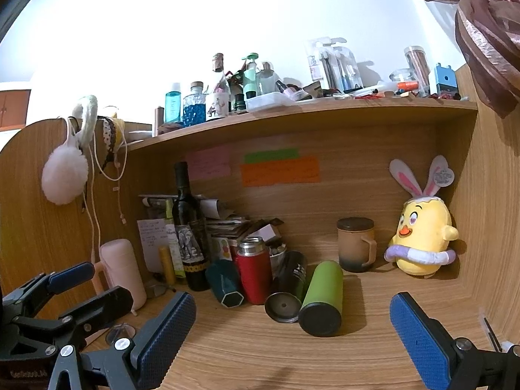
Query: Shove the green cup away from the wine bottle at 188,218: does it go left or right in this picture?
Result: Right.
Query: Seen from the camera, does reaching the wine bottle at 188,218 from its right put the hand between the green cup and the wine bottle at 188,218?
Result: Yes.
